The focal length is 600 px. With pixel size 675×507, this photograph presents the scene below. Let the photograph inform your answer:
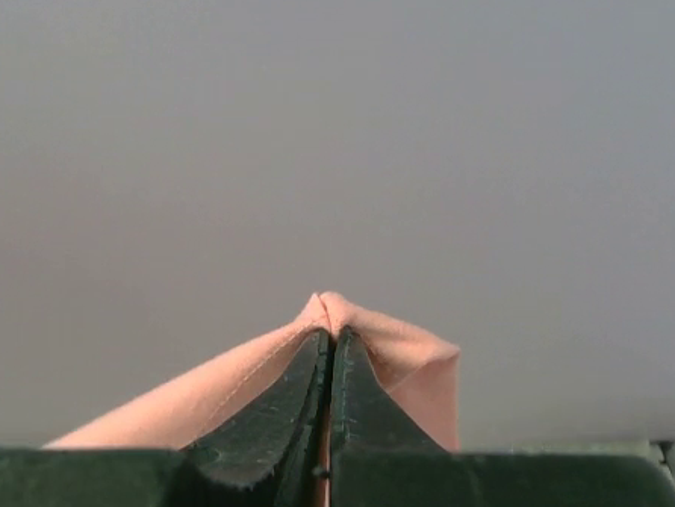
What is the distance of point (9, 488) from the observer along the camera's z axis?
0.03m

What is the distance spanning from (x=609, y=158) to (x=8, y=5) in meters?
0.41

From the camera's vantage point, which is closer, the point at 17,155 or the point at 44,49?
the point at 44,49

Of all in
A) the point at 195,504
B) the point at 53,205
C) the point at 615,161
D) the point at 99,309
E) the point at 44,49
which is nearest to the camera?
the point at 195,504

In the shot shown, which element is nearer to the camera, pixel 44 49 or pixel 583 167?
pixel 44 49

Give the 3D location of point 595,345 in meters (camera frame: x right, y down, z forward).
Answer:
(0.253, 0.091, 0.572)

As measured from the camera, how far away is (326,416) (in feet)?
0.33

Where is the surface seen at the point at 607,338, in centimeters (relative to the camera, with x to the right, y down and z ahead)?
(26.2, 8.2, 56.4)

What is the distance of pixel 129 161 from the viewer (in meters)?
0.43

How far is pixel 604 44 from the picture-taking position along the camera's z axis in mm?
371

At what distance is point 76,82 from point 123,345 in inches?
10.66

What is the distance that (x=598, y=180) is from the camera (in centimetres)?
44.0

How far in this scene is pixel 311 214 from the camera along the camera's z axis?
18.30 inches

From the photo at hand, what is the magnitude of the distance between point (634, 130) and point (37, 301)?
1.666ft

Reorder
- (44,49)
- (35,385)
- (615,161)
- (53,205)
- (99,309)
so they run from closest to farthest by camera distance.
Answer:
(44,49), (615,161), (53,205), (99,309), (35,385)

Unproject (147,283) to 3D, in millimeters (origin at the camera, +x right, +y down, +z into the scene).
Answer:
(-164, 26, 518)

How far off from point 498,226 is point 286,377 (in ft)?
1.28

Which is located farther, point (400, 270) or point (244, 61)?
point (400, 270)

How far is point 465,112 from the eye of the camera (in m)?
0.41

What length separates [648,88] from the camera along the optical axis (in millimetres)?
390

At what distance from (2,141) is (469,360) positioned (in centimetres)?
44.4

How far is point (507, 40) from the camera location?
1.217ft

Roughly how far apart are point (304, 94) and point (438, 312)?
242 mm
